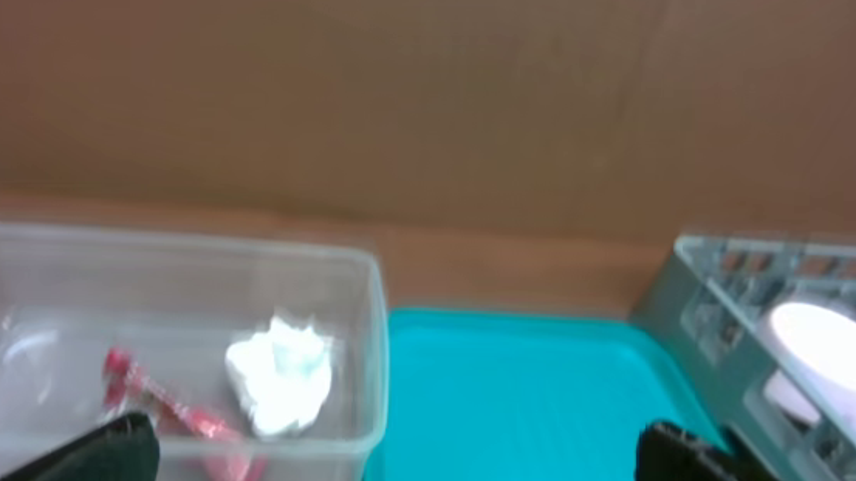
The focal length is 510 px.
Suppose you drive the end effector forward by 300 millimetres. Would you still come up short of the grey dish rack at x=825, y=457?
No.
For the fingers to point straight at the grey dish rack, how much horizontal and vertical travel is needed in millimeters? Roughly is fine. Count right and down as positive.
[+299, +204]
